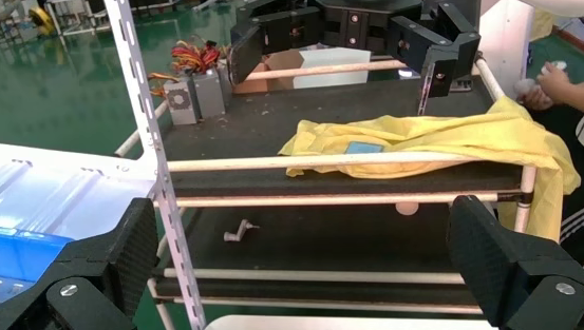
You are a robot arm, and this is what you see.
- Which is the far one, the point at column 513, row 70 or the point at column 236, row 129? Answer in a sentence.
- Looking at the point at column 513, row 70 and the point at column 236, row 129, the one further back is the point at column 513, row 70.
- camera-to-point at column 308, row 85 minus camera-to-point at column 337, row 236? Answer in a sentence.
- From the viewpoint, the point at column 308, row 85 is farther than the point at column 337, row 236 by approximately 0.9 ft.
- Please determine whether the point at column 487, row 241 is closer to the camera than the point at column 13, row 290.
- yes
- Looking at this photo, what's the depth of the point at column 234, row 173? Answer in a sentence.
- By my estimate, the point at column 234, row 173 is 4.2 ft from the camera.
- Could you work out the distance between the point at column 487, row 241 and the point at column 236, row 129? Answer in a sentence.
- Measured point to point, the point at column 487, row 241 and the point at column 236, row 129 are 4.6 ft apart.
